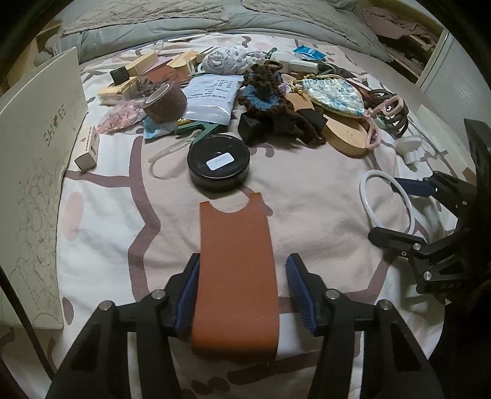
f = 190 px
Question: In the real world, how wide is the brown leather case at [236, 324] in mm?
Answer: approx. 43 millimetres

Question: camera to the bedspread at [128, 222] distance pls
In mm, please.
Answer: approx. 117 millimetres

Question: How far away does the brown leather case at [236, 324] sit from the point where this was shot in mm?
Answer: approx. 83 millimetres

